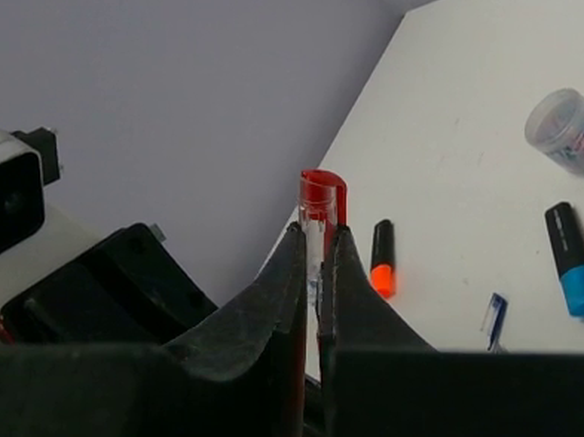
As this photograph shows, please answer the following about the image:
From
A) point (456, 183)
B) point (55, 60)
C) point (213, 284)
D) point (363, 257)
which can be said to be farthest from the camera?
point (213, 284)

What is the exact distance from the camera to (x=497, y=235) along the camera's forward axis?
0.53m

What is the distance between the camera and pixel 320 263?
0.12 metres

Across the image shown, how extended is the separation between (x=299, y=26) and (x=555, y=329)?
69.4 cm

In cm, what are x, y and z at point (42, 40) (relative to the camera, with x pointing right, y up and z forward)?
(-34.0, 24.3, 80.5)

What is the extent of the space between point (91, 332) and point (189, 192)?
70.2cm

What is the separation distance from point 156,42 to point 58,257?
701 millimetres

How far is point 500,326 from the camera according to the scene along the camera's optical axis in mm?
473

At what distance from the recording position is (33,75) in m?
0.81

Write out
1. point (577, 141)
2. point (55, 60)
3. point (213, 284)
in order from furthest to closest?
point (213, 284) > point (55, 60) > point (577, 141)

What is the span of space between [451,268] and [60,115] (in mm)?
574

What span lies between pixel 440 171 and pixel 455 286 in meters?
0.16

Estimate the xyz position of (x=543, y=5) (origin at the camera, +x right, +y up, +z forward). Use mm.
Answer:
(300, 255, 655)

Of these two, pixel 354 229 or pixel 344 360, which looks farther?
pixel 354 229

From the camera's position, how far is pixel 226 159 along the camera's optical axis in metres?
0.93

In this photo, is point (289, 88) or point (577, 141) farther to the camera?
point (289, 88)

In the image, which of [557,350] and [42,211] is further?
[557,350]

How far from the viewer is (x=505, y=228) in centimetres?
52.3

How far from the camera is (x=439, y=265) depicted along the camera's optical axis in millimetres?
575

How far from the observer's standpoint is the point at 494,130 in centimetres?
61.1

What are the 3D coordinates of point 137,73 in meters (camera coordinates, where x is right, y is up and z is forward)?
(-0.226, 0.213, 0.861)

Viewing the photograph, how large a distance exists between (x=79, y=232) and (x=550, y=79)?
0.51 meters

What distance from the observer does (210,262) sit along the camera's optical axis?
92.5cm
